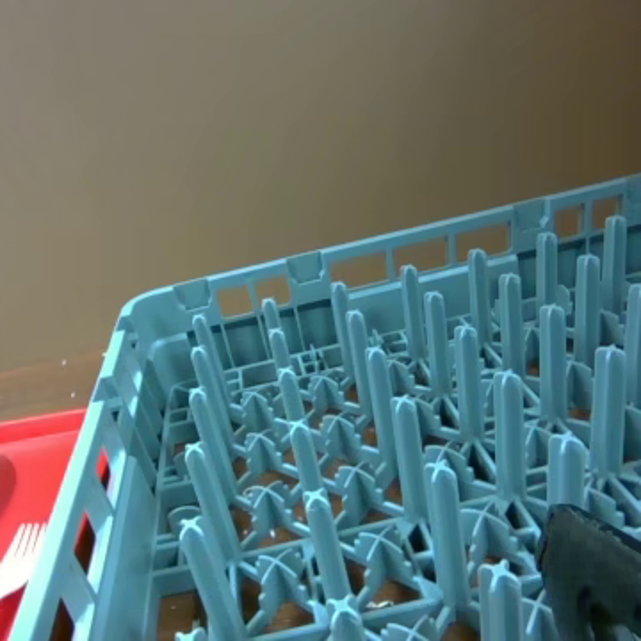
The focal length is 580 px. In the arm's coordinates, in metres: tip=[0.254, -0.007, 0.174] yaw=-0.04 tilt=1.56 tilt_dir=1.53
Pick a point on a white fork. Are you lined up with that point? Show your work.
White fork: at (11, 567)
Going straight down, the gripper lands: below the picture
Gap right in the picture ≈ -0.201 m
Gap up in the picture ≈ 0.184 m
Picture right, in the arm's axes = (cos(yaw), sin(yaw)) = (cos(-0.04), sin(-0.04)) = (0.999, -0.040)
Picture up, in the arm's axes = (-sin(yaw), cos(yaw)) = (0.040, 0.999)
Move = gap right * picture right + gap up * picture up = -0.201 * (0.999, -0.040) + 0.184 * (0.040, 0.999) = (-0.193, 0.192) m
New position = tip + move = (0.254, -0.007) + (-0.193, 0.192) = (0.061, 0.185) m
Distance to move = sqrt((-0.193)^2 + 0.192^2) = 0.272 m
Lined up (within 0.02 m)? 0.272 >= 0.02, so no
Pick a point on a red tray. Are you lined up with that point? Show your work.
Red tray: at (31, 442)
Going straight down, the gripper lands: below the picture
Gap right in the picture ≈ -0.246 m
Gap up in the picture ≈ 0.327 m
Picture right, in the arm's axes = (cos(yaw), sin(yaw)) = (cos(-0.04), sin(-0.04)) = (0.999, -0.040)
Picture up, in the arm's axes = (-sin(yaw), cos(yaw)) = (0.040, 0.999)
Move = gap right * picture right + gap up * picture up = -0.246 * (0.999, -0.040) + 0.327 * (0.040, 0.999) = (-0.233, 0.337) m
New position = tip + move = (0.254, -0.007) + (-0.233, 0.337) = (0.021, 0.330) m
Distance to move = sqrt((-0.233)^2 + 0.337^2) = 0.410 m
Lined up (within 0.02 m)? 0.410 >= 0.02, so no
